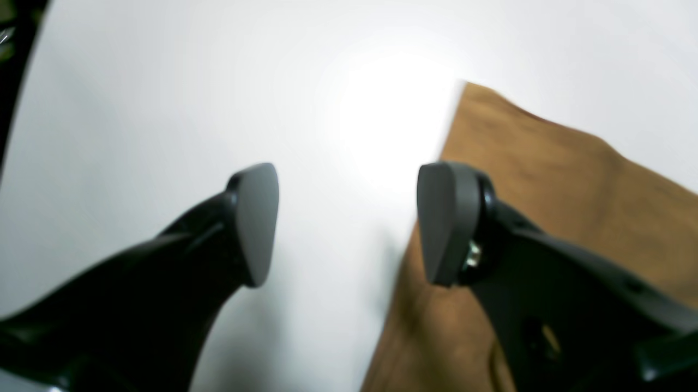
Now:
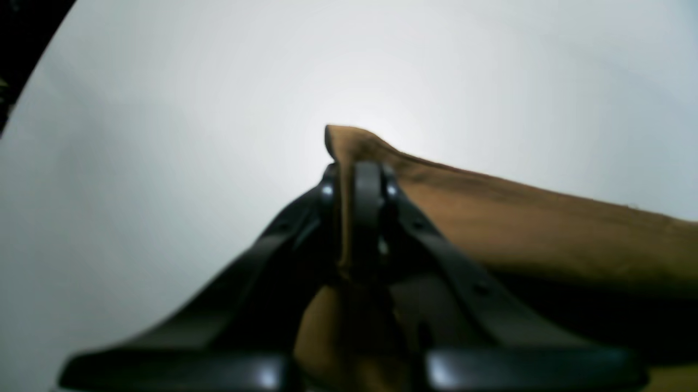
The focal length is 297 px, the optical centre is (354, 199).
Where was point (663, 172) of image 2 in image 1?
out of view
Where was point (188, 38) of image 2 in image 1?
[200, 31]
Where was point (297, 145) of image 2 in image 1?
[342, 222]
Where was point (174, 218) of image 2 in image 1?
hidden
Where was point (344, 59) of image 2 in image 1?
[411, 90]
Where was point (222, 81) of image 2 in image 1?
[247, 109]
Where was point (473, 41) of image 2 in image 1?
[608, 78]
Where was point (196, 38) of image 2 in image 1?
[209, 31]
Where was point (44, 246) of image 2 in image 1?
hidden
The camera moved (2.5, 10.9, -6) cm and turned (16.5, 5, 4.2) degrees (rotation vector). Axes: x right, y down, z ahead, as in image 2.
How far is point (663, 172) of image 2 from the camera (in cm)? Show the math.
In image 1: out of view, so can't triangulate
Depth by eye ≈ 19.8 cm
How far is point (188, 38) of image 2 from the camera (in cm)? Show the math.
In image 1: (200, 31)
Lens distortion: small
Without the rotation = (200, 31) rotated by (-16.5, -5, -4.2) degrees = (176, 137)
Shift in y = 137 - 38 = 99 px
Pixels from centre = 137 - 199 = -62 px
Depth = (focal length × move down - pixels from centre × move ahead) / shift = (297 × 10.9 - (-62) × (-6)) / 99 = (3237.3 - 372) / 99 = 2865.3 / 99 = 28.9 cm
